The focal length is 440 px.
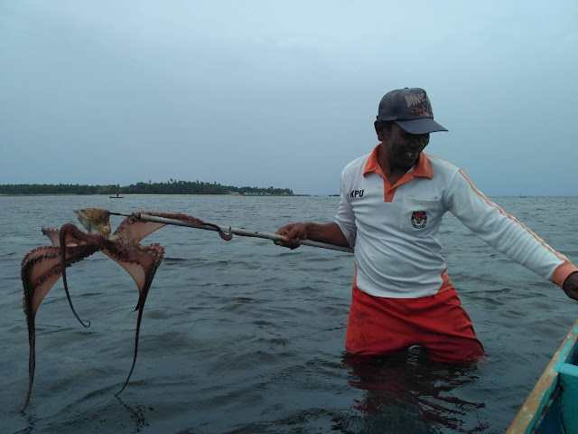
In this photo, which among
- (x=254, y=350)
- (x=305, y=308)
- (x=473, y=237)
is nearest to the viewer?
(x=254, y=350)

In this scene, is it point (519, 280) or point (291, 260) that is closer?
point (519, 280)

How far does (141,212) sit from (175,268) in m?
6.41

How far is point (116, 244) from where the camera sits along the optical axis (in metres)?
2.62

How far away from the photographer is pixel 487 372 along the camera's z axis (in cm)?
375

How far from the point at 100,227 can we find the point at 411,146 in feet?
6.81

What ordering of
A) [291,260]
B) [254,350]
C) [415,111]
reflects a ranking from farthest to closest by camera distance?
1. [291,260]
2. [254,350]
3. [415,111]

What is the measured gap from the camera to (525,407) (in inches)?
81.8

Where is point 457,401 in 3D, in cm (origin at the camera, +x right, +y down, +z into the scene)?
(121, 133, 321)

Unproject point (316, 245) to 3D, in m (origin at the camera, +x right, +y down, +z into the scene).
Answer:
(0.23, 0.24, 3.69)

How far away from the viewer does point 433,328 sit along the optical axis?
10.5 feet

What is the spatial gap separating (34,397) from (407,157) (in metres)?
3.31

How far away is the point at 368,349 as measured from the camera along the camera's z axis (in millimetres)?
3412

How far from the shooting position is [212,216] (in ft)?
86.2

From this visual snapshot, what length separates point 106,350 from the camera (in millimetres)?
4359

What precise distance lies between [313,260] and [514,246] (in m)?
7.19

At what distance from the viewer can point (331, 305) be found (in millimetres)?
6176

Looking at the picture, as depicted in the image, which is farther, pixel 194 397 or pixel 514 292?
pixel 514 292

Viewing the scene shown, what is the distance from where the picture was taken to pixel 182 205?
5303 centimetres

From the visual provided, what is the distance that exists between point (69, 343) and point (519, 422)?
420cm

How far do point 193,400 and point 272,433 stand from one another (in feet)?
2.51

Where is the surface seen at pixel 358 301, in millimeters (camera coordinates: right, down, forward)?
(550, 663, 3490)
